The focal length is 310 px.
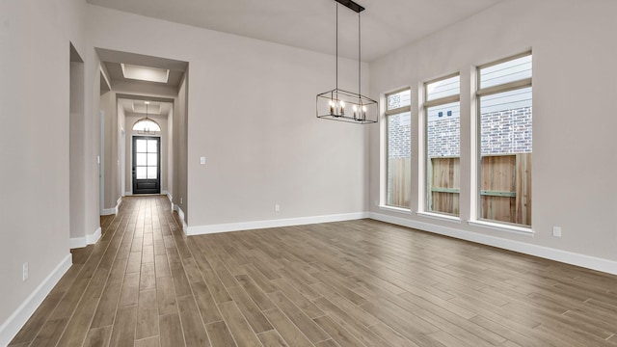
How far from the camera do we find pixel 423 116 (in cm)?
559

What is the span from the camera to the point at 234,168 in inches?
210

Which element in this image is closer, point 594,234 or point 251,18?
point 594,234

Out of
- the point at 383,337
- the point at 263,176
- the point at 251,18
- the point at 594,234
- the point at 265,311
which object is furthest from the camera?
the point at 263,176

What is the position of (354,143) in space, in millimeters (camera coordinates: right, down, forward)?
(978, -649, 6574)

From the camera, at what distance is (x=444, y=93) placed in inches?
206

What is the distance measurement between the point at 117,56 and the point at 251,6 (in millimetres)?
2226

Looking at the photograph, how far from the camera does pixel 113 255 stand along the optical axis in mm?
3748

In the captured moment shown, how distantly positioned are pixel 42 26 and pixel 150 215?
4.95 m

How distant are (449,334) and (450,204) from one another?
356 centimetres

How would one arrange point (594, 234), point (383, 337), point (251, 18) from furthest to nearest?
point (251, 18) → point (594, 234) → point (383, 337)

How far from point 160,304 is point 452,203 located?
178 inches

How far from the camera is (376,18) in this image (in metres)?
4.72

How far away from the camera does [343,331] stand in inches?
80.0

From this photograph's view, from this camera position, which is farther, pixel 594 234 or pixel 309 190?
pixel 309 190

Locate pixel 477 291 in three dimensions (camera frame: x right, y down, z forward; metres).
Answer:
(1.48, 1.04, 2.70)

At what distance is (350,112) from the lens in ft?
21.5

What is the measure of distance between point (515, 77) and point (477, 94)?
54 centimetres

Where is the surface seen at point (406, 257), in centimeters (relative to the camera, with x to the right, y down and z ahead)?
(119, 103, 375)

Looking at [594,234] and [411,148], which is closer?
[594,234]

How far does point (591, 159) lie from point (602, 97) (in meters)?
0.67

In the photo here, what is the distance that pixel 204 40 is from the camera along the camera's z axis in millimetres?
5059

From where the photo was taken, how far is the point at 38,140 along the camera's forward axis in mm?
2494
